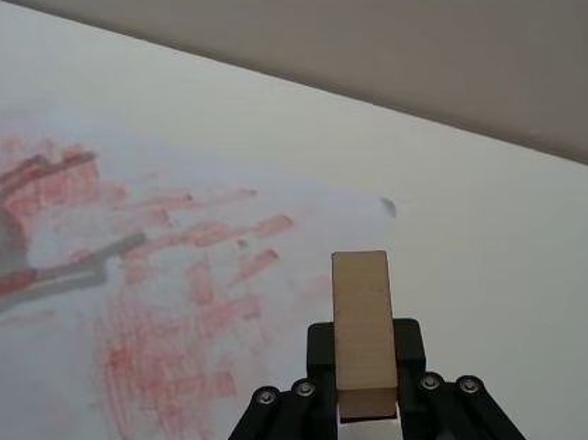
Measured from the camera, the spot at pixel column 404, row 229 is 0.31m away.
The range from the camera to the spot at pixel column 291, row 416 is 0.14m.
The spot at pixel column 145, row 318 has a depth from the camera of 0.29m.
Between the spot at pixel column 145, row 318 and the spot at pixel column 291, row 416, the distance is 0.17m.
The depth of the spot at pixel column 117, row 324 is 0.29m.
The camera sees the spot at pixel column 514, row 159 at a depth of 0.33m.
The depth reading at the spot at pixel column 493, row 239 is 0.30m.
